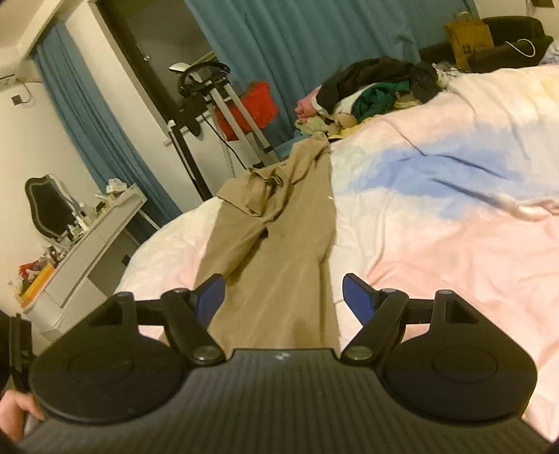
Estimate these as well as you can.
Locate the tan trousers and estimate the distance from the camera (meters).

(279,223), 0.4 m

Say the depth of point (133,103). [meters] Digits only.

1.5

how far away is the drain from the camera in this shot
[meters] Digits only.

No drain in view

Which sits in front relative to the camera, point (476,65) or point (97,197)?

point (476,65)

